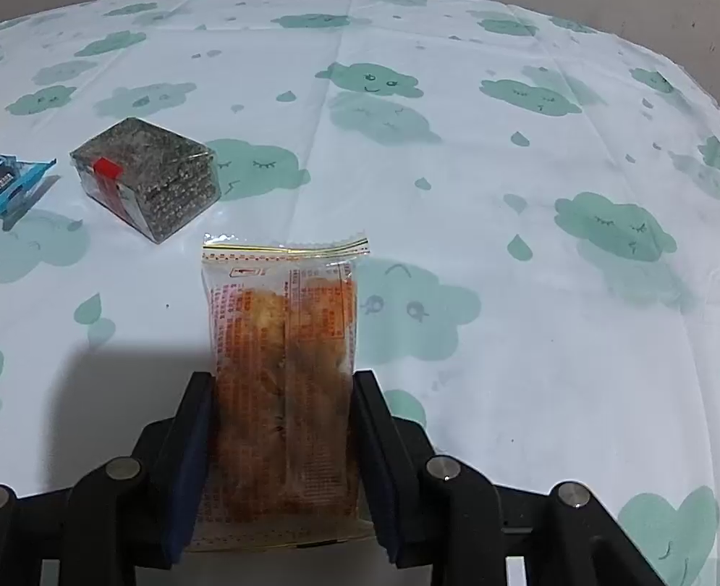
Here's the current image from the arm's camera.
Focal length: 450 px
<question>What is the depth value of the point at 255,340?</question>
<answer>12 centimetres</answer>
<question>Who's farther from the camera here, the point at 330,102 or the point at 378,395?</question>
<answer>The point at 330,102</answer>
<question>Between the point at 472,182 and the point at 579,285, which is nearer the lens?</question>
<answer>The point at 579,285</answer>
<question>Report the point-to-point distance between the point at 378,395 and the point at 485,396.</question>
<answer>5 centimetres</answer>
